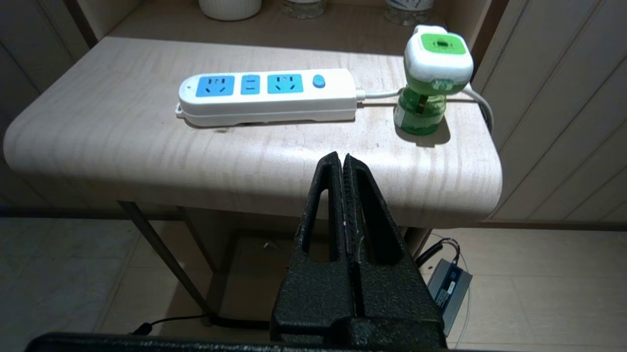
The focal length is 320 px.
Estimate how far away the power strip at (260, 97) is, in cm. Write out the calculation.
True size ≈ 16.7 cm
Edges: (180, 101), (356, 93)
Apparent size = √((356 − 180)² + (101 − 93)²) = 176 px
Distance from the camera = focal length × true size / apparent size = 320 × 16.7 / 176 = 30.4 cm
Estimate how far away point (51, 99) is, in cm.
33.2
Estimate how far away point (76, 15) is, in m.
0.381
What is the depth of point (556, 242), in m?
1.137
